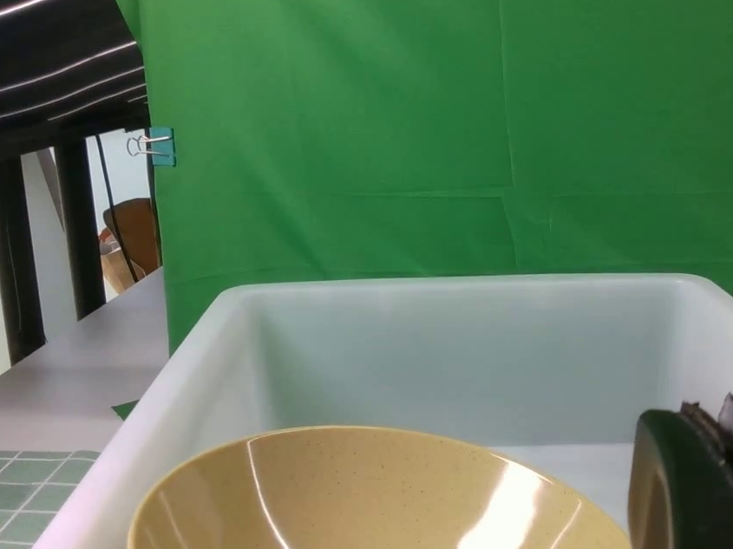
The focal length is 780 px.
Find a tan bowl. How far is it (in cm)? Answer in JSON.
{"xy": [323, 499], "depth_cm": 42.8}
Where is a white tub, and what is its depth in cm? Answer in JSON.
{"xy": [520, 364], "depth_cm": 66.7}
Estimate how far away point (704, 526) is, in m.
0.086
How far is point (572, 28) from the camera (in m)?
0.628
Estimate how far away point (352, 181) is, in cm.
68.5
